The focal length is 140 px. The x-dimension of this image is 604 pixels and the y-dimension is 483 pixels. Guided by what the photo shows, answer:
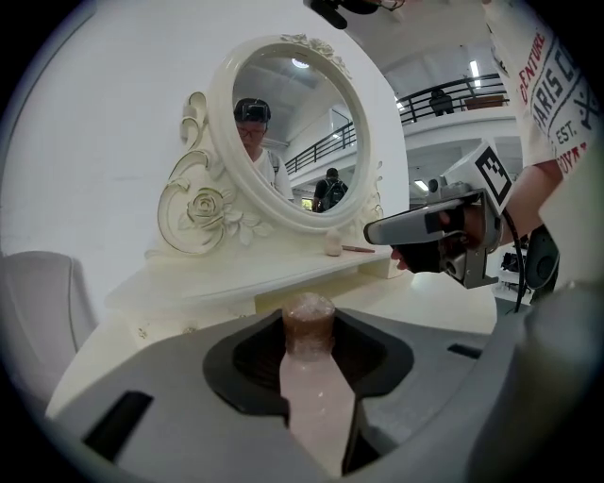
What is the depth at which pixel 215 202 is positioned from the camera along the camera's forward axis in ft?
0.715

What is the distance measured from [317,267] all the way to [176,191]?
10.79 inches

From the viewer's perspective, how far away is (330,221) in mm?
367

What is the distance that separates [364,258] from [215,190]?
342 mm

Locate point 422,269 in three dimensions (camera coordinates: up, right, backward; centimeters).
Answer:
(-3.8, 15.8, -15.4)

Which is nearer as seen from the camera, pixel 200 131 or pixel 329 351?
pixel 329 351

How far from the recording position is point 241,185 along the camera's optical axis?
0.784 feet

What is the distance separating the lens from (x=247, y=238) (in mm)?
269

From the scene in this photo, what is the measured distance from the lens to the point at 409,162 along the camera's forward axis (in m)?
2.908

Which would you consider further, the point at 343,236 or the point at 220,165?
the point at 343,236

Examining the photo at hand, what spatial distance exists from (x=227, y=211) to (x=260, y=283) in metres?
0.150

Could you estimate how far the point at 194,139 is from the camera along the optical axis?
18.5cm

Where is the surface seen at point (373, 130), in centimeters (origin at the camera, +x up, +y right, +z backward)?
(43.8, 28.1, -45.1)

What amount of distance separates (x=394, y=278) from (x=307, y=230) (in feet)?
1.158

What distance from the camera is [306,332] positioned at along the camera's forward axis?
8.3cm

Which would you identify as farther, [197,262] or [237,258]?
[237,258]

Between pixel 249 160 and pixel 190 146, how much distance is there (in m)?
0.113

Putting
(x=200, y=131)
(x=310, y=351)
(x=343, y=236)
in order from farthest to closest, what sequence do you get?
1. (x=343, y=236)
2. (x=200, y=131)
3. (x=310, y=351)

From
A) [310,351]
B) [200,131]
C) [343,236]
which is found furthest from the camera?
[343,236]

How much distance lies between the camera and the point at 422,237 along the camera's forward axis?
11.5 cm

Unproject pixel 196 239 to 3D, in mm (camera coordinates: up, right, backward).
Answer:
(2, -182, -214)

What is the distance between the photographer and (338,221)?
38.2cm

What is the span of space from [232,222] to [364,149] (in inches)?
20.30
